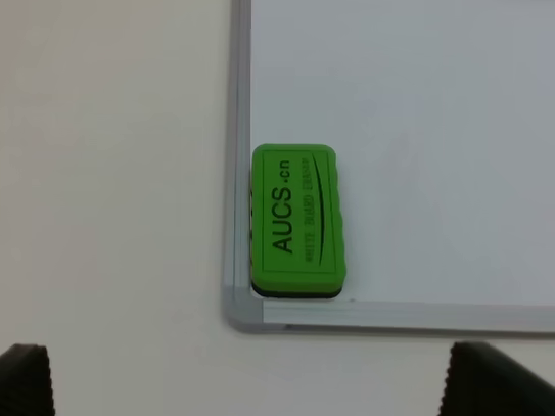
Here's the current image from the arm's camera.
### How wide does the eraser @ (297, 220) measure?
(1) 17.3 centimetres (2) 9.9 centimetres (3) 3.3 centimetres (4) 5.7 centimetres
4

